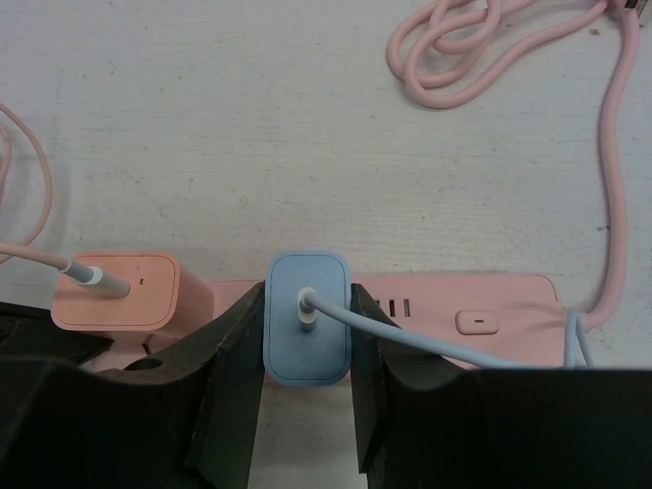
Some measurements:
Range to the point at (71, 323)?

12.6 cm

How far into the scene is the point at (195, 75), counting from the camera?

24.7 cm

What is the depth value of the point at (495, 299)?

17.1 cm

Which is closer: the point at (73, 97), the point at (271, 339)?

The point at (271, 339)

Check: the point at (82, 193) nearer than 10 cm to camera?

No

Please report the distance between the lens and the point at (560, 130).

23.2 cm

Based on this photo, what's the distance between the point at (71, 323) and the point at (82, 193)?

12.2 cm

